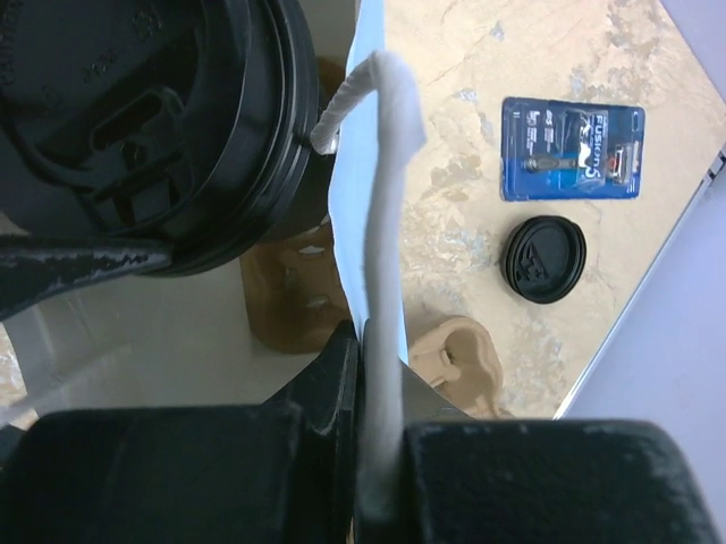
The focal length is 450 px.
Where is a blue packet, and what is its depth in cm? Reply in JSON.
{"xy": [565, 150], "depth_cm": 47.5}
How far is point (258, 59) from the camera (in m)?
0.095
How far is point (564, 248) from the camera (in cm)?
47.5
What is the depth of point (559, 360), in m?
0.525
